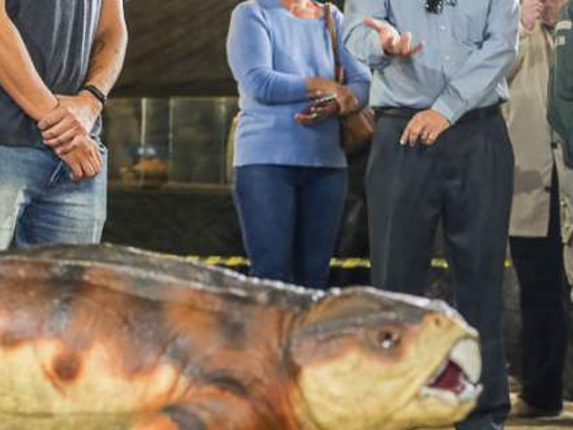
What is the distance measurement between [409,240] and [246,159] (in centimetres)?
67

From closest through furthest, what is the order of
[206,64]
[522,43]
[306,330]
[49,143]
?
[306,330] → [49,143] → [522,43] → [206,64]

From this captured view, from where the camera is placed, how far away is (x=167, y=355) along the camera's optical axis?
136 cm

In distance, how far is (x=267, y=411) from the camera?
1.33 meters

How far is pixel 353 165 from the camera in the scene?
5803mm

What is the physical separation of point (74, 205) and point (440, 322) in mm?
1263

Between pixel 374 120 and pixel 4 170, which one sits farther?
pixel 374 120

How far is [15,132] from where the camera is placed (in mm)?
2383

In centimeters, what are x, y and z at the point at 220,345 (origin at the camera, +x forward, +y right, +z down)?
(136, -7, 14)

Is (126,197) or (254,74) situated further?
(126,197)

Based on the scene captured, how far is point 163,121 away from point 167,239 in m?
0.79

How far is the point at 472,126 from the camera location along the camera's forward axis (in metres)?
3.84

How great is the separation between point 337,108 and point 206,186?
8.88 ft

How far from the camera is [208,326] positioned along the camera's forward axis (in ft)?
4.50

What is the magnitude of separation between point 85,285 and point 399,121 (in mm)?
2544

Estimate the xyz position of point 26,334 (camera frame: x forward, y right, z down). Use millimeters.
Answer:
(1398, -283, 131)

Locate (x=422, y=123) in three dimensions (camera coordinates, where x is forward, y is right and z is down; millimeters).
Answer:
(3750, 402, -271)

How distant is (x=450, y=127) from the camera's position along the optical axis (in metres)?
3.83

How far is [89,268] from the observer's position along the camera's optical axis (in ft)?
4.69

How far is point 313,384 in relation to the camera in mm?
1311

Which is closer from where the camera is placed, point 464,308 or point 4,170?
point 4,170

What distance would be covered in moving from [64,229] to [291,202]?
1.86 m

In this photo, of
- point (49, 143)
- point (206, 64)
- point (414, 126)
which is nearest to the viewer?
point (49, 143)
